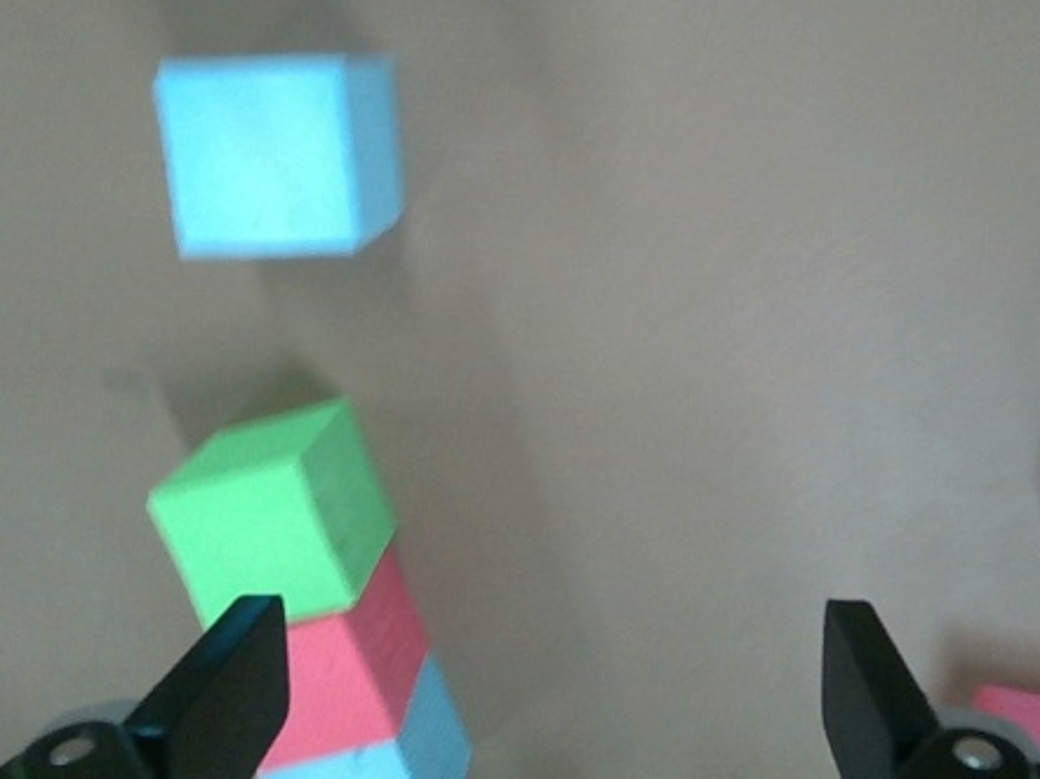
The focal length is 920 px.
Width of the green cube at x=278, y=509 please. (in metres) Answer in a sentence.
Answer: To grasp the green cube at x=278, y=509, the gripper must open about 0.08m.
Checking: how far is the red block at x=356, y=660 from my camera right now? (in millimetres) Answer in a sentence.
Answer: Measured from the camera, the red block at x=356, y=660 is 344mm away.
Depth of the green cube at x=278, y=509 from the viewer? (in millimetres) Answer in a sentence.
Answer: From the lens, the green cube at x=278, y=509 is about 328mm away.
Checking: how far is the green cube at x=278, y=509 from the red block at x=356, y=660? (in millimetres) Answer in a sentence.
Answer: The direct distance between the green cube at x=278, y=509 and the red block at x=356, y=660 works out to 67mm.
